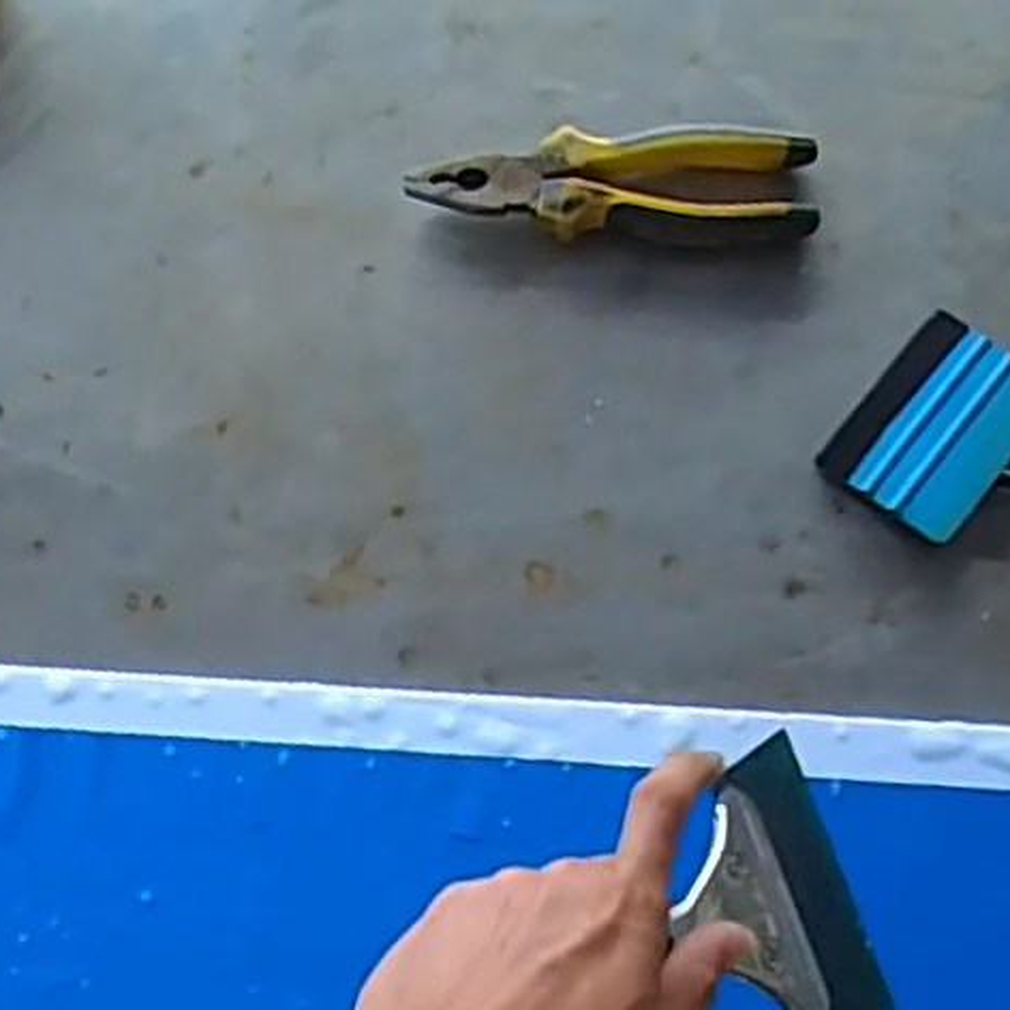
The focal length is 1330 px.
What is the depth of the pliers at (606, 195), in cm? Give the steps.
Edges: (424, 167), (802, 167)
Actual span parallel to the image plane ≈ 18.1 cm
Apparent span = 802 − 424 = 378 px
Depth = focal length × actual span ÷ apparent span = 1330 × 18.1 ÷ 378 = 63.7 cm
